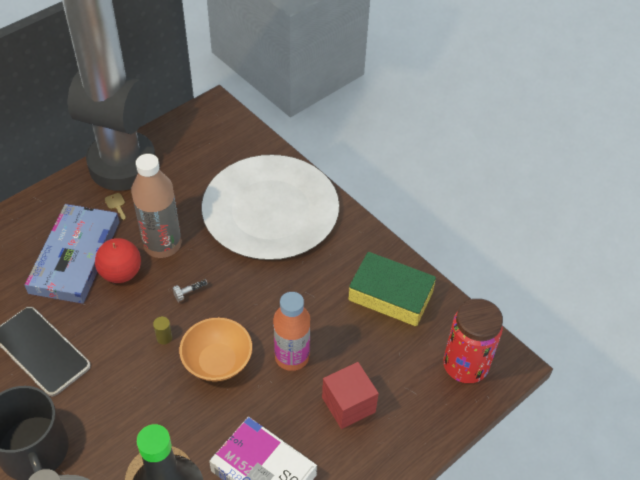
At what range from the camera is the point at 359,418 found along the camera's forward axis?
1156 mm

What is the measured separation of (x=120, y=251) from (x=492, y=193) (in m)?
1.330

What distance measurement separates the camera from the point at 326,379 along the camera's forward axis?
1138mm

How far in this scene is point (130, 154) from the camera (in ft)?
4.519

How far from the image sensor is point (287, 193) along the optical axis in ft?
4.593

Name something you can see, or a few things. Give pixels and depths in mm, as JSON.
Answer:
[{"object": "sponge", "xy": [391, 288], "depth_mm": 1249}, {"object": "phone", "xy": [42, 351], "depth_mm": 1205}]

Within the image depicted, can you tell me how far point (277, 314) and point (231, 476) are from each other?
210mm

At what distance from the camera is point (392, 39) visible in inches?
107.55

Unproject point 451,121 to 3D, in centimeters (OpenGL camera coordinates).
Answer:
(37.6, 33.9, -251.1)

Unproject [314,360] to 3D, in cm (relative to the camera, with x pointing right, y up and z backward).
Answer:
(-0.8, -16.7, -121.6)

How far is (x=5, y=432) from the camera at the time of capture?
1.129 metres

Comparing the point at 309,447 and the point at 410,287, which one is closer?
the point at 309,447

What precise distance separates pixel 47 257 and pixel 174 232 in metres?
0.188

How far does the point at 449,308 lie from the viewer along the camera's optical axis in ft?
4.183

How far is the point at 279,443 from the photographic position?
110.2cm

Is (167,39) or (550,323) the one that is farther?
(550,323)

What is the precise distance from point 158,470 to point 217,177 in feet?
2.146

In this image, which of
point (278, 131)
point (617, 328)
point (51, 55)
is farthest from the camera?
point (278, 131)
